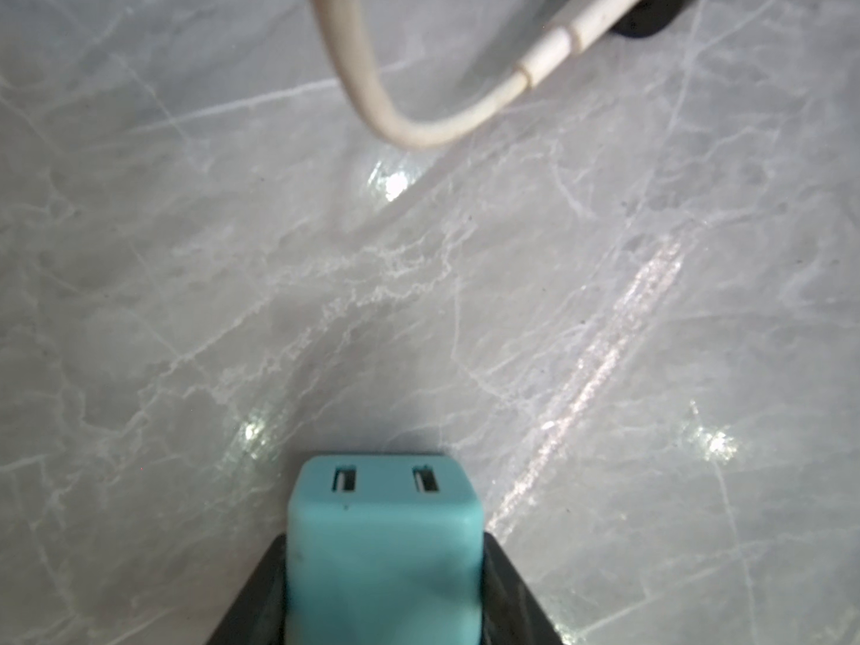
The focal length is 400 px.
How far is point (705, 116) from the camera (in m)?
0.09
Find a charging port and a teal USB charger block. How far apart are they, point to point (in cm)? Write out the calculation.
Charging port: pixel (423, 473), depth ~ 9.2 cm
Teal USB charger block: pixel (384, 554), depth ~ 7.5 cm
Difference across the image ~ 1.3 cm
Depth difference = 9.2 - 7.5 = 1.7 cm
Total distance = sqrt(difference across the image**2 + depth difference**2) = sqrt(1.3**2 + 1.7**2) = 2.1 cm
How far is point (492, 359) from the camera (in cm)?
10.0
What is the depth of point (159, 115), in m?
0.09
